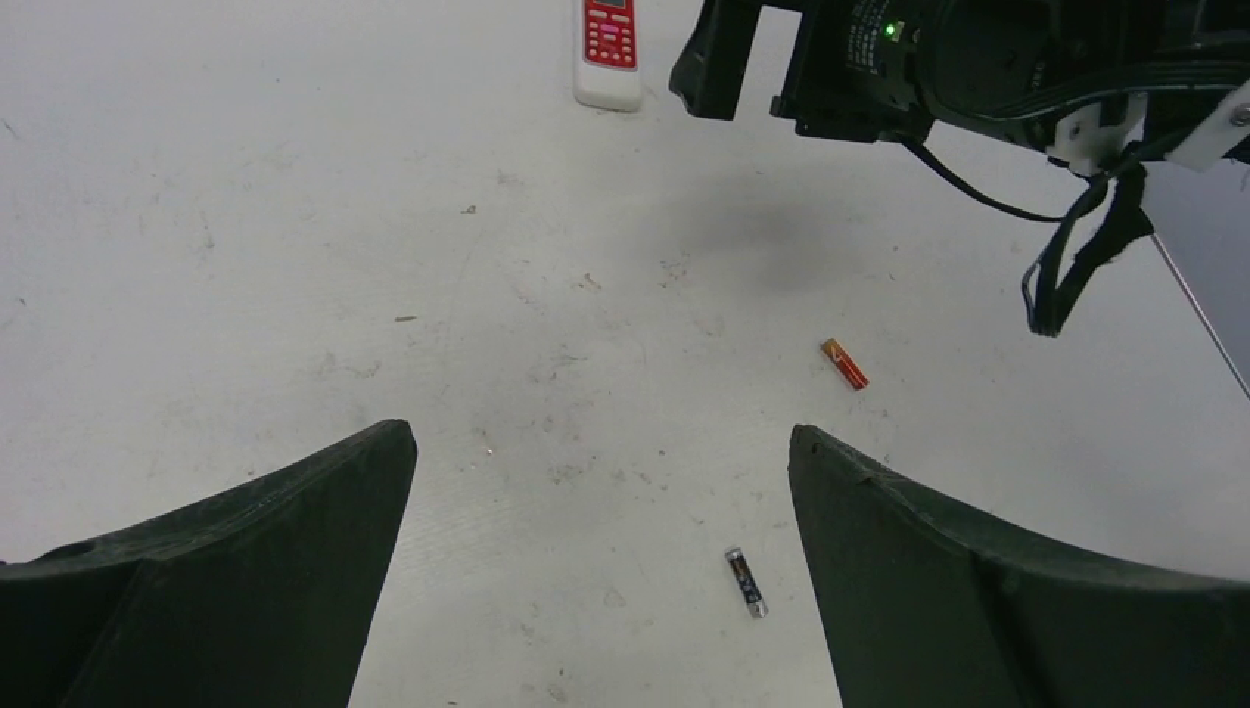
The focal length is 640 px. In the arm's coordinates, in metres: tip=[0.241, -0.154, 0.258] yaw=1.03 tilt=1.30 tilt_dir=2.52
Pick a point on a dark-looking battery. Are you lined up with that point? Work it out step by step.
Dark-looking battery: pixel (736, 556)
Spot straight below the gripper: (495, 551)
Offset right in the image ≈ 0.149 m
Offset up in the image ≈ 0.002 m
Image right, in the arm's axes = (cos(yaw), sin(yaw)) = (cos(1.03), sin(1.03)) = (0.515, 0.857)
Image up, in the arm's axes = (-sin(yaw), cos(yaw)) = (-0.857, 0.515)
Move = offset right * image right + offset up * image up = 0.149 * (0.515, 0.857) + 0.002 * (-0.857, 0.515) = (0.075, 0.129) m
Target = tip + move = (0.241, -0.154) + (0.075, 0.129) = (0.316, -0.025) m
Length of the move = sqrt(0.075^2 + 0.129^2) = 0.149 m
Lined up (within 0.02 m)? 0.149 >= 0.02, so no
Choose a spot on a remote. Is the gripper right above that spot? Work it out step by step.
Remote: pixel (605, 73)
Spot straight below the gripper: (495, 551)
Offset right in the image ≈ 0.051 m
Offset up in the image ≈ 0.362 m
Image right, in the arm's axes = (cos(yaw), sin(yaw)) = (cos(1.03), sin(1.03)) = (0.515, 0.857)
Image up, in the arm's axes = (-sin(yaw), cos(yaw)) = (-0.857, 0.515)
Move = offset right * image right + offset up * image up = 0.051 * (0.515, 0.857) + 0.362 * (-0.857, 0.515) = (-0.284, 0.230) m
Target = tip + move = (0.241, -0.154) + (-0.284, 0.230) = (-0.043, 0.076) m
Length of the move = sqrt((-0.284)^2 + 0.230^2) = 0.365 m
Lined up (within 0.02 m)? 0.365 >= 0.02, so no
